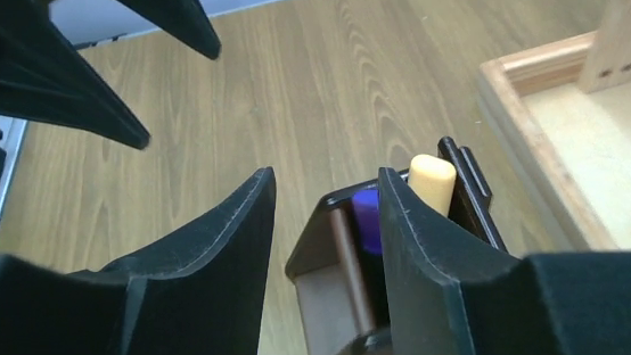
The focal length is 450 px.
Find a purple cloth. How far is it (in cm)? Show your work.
Location: (365, 201)
Edges: (364, 190), (368, 252)
Apparent size = √((368 − 364)² + (252 − 190)²) = 62 px
True size ≈ 3.5 cm
Distance from the camera = focal length × true size ÷ apparent size = 450 × 3.5 ÷ 62 = 25.4 cm
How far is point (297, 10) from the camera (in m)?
0.555
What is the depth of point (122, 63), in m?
0.543
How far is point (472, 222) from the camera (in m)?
0.224
